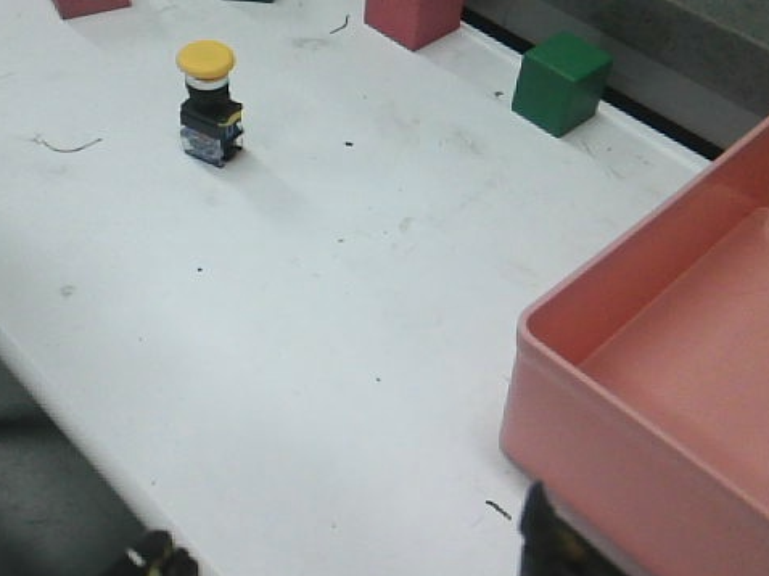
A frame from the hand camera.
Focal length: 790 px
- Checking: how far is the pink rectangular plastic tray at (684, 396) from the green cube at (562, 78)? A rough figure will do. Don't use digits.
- Twenty-five centimetres.
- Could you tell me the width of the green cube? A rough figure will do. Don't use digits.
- Seven centimetres.
